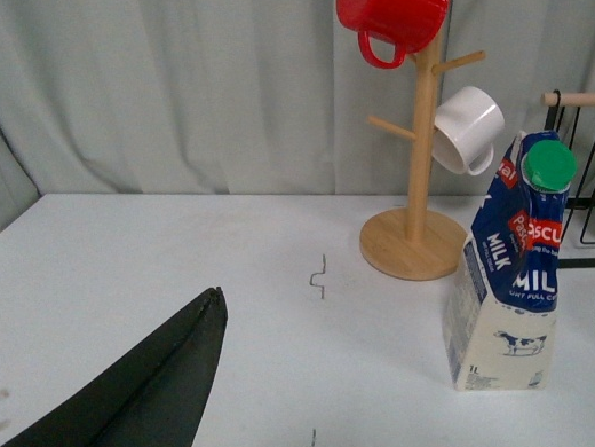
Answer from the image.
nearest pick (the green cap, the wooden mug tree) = the green cap
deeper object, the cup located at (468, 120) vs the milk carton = the cup
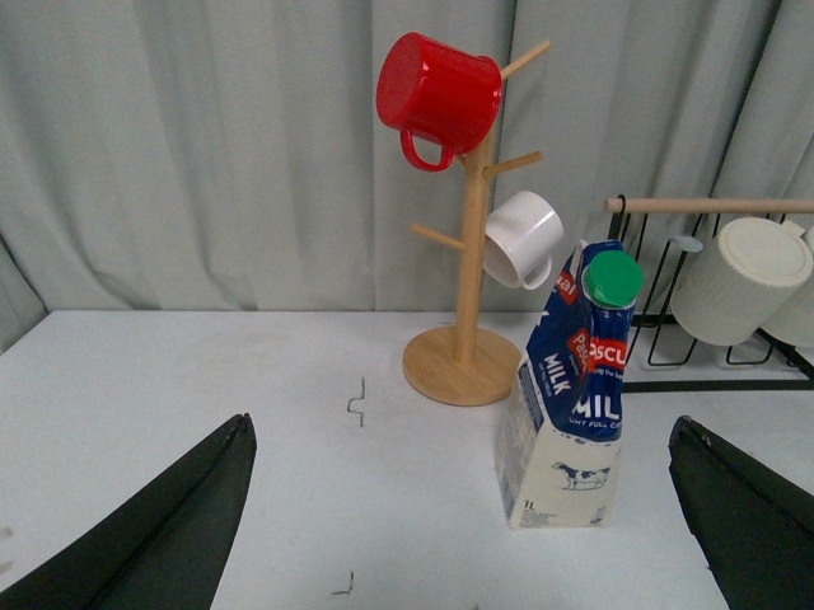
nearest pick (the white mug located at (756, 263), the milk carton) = the milk carton
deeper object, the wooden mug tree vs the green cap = the wooden mug tree
